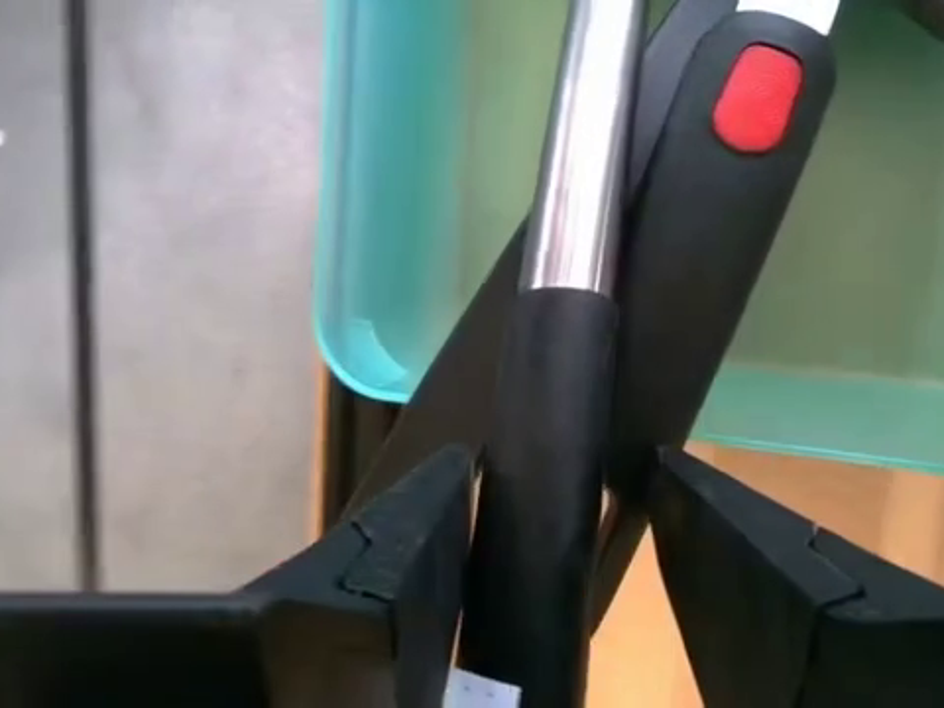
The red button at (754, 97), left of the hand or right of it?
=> I'm going with right.
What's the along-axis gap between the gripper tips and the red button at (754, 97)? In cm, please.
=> 1.3cm ahead.
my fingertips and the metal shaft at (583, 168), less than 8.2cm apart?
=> yes
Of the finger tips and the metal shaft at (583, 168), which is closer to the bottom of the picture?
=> The finger tips are nearer the bottom of the picture than the metal shaft at (583, 168).
